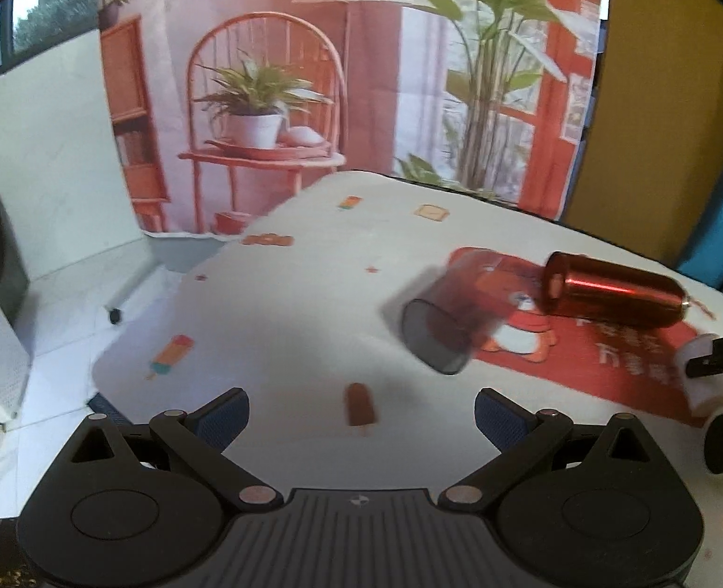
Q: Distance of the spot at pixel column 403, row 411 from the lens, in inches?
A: 9.5
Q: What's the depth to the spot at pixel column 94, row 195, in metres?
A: 1.126
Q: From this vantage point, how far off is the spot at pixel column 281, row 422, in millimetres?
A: 230
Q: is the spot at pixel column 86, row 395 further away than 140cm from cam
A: no
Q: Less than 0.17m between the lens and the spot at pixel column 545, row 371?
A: no
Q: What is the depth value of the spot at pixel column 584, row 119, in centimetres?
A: 53.9
